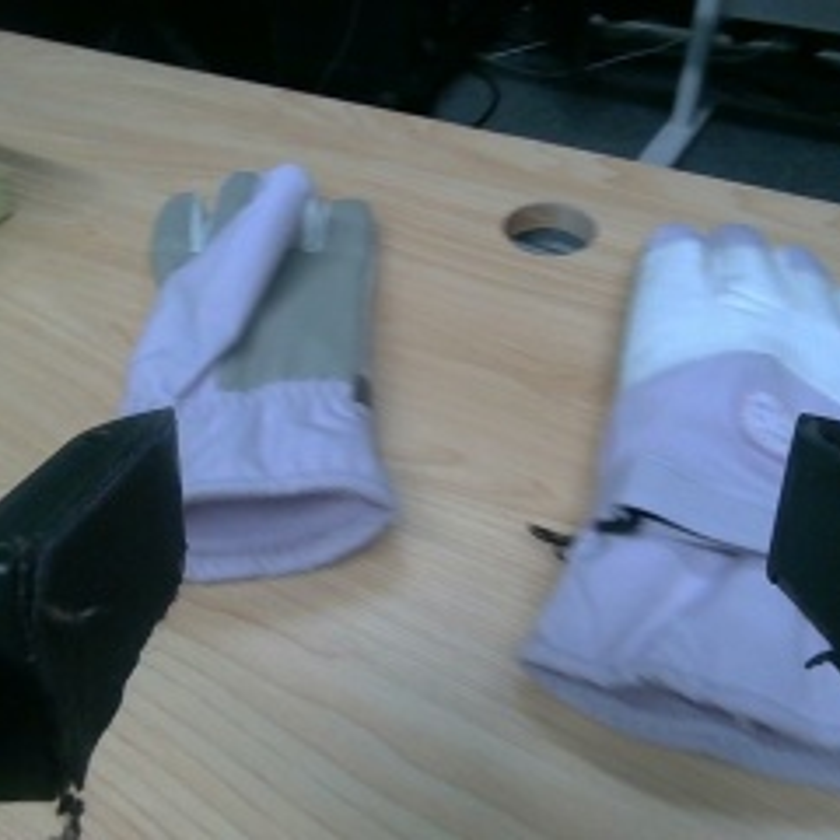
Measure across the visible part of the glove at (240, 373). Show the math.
True size ≈ 9.4 cm
Endpoints: (129, 382), (366, 364)
Apparent size = √((366 − 129)² + (382 − 364)²) = 238 px
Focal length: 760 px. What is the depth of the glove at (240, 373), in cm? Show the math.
Distance = focal length × true size / apparent size = 760 × 9.4 / 238 = 30.0 cm
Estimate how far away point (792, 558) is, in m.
0.090
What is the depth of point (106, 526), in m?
0.073
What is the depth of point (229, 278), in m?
0.322
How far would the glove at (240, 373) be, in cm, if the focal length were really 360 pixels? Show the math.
Distance = focal length × true size / apparent size = 360 × 9.4 / 238 = 14.2 cm
